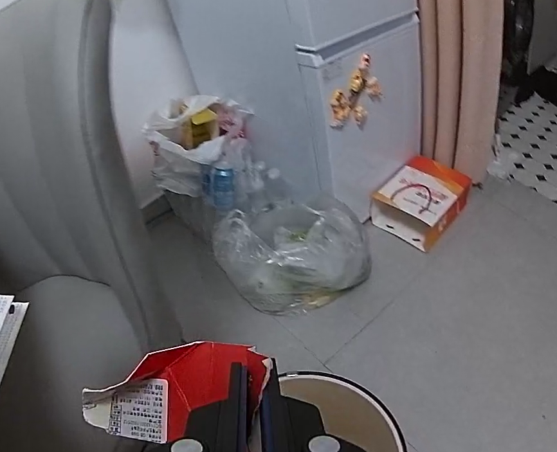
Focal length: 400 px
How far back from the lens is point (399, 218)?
About 111.4 cm from the camera.
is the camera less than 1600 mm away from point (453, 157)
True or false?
True
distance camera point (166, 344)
About 48.1 cm.
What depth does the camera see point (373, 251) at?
Around 111.7 cm.
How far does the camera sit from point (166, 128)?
109.8 cm or so.
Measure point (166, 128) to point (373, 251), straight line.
They're about 69.4 cm apart.
